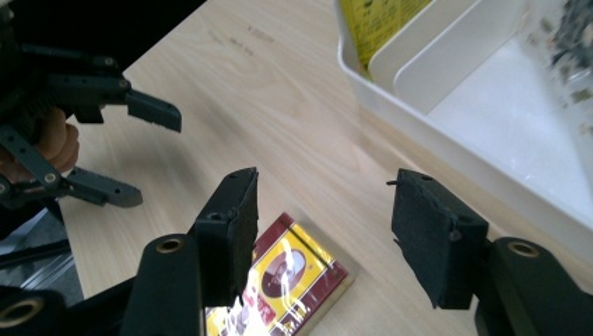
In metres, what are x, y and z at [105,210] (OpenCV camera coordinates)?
(-0.189, 0.042, 0.299)

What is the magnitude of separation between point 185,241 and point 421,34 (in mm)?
196

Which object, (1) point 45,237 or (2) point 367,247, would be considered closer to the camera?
(2) point 367,247

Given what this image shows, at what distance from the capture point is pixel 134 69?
0.403 metres

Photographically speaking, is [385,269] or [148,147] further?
[148,147]

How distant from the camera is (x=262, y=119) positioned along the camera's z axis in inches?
11.13

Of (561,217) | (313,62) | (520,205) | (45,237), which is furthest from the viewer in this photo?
(45,237)

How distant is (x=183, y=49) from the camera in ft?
1.260

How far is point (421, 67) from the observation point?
0.182m

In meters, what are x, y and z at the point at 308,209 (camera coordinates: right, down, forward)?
(0.009, 0.031, 0.225)

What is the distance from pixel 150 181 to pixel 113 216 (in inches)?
1.87

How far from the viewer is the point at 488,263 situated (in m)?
0.067

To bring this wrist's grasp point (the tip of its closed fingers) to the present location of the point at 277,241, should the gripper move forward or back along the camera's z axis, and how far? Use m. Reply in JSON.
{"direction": "forward", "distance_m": 0.083}

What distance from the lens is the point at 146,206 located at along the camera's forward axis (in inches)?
11.14

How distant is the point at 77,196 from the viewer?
18.6 centimetres

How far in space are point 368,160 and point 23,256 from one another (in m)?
1.356

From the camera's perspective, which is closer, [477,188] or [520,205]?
[520,205]

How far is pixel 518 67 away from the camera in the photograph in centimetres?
21.6

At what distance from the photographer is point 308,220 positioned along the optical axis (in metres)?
0.220

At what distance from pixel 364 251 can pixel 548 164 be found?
0.123 meters

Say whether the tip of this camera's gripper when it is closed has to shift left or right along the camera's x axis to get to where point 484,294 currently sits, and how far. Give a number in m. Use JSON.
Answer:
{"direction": "right", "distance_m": 0.033}

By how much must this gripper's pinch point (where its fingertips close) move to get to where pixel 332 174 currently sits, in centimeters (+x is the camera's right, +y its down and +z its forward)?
(1.8, -0.2, 11.9)

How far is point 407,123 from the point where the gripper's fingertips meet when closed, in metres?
0.105

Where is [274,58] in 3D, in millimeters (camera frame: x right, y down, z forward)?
(-22, -114, 317)

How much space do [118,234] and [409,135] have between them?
0.265 meters

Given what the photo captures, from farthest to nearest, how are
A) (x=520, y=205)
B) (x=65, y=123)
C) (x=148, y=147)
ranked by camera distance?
(x=148, y=147) > (x=65, y=123) > (x=520, y=205)

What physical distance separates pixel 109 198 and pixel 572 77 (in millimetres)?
282
